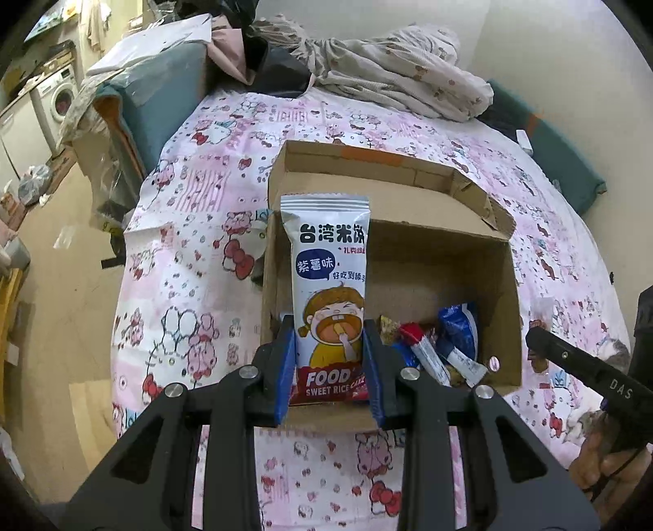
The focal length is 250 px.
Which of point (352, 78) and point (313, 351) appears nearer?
point (313, 351)

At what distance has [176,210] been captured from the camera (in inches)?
14.16

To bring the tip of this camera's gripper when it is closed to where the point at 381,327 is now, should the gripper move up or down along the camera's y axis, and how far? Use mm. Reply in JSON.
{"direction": "down", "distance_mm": 44}

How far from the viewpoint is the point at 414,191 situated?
347 millimetres

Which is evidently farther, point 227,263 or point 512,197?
point 512,197

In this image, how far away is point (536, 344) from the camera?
0.136 m

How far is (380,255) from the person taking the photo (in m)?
0.304

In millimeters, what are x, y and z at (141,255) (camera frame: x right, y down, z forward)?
(-294, -11, 316)

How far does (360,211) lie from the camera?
11.8cm

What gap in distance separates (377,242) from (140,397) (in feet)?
1.116

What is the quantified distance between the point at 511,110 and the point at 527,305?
3.751 feet

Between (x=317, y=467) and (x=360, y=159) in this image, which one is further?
(x=360, y=159)

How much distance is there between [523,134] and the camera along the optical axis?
32.64 inches

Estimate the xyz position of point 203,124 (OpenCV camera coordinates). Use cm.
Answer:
(-30.4, -33.5, 49.3)

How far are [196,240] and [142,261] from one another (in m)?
0.102

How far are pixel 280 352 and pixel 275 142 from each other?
493mm

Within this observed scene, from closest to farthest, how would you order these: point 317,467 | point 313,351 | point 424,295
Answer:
point 313,351, point 317,467, point 424,295

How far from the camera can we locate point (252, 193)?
403mm

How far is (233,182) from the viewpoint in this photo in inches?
16.10

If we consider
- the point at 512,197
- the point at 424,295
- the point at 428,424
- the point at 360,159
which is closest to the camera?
the point at 428,424

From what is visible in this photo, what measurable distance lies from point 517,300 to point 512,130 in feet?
3.843

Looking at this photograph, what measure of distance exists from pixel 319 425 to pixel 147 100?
1.726 feet

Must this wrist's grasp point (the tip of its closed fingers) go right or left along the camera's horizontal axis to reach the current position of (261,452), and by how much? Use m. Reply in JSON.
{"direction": "left", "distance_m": 0.072}

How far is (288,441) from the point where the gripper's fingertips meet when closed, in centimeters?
19.1

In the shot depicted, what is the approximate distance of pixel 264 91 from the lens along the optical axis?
2.131 feet

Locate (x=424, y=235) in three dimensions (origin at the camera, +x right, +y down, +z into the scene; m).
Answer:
(0.102, -0.028, 0.252)

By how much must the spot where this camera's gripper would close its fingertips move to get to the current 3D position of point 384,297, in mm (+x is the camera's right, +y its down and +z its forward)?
(72, 9, 180)
